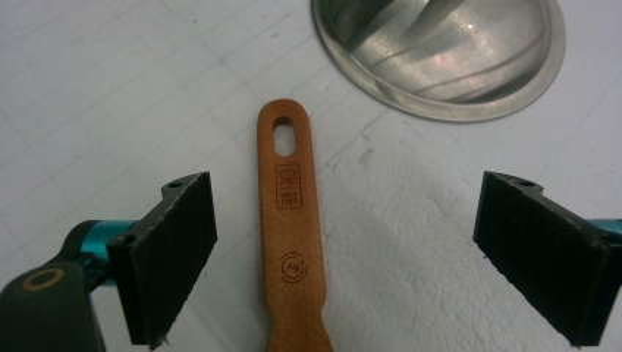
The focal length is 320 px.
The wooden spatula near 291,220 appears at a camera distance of 13 centimeters.
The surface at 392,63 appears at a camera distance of 17 centimeters.
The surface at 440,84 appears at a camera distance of 16 centimeters.
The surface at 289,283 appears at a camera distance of 12 centimeters.
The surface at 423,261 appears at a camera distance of 14 centimeters.
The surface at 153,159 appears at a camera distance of 15 centimeters.
